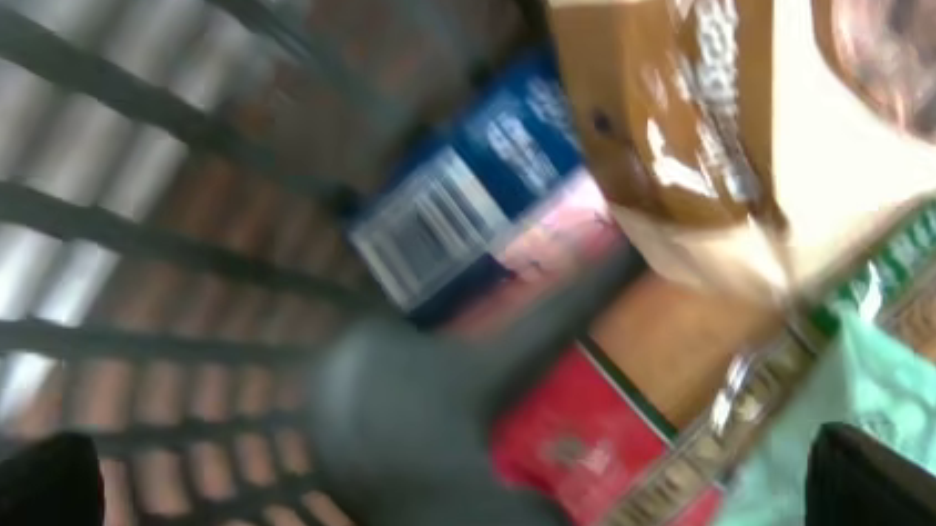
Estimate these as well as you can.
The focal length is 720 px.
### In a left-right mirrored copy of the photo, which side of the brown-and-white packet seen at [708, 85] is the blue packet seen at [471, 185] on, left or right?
right

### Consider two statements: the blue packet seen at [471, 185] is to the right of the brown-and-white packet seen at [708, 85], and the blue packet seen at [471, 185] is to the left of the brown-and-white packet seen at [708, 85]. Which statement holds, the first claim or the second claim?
the second claim

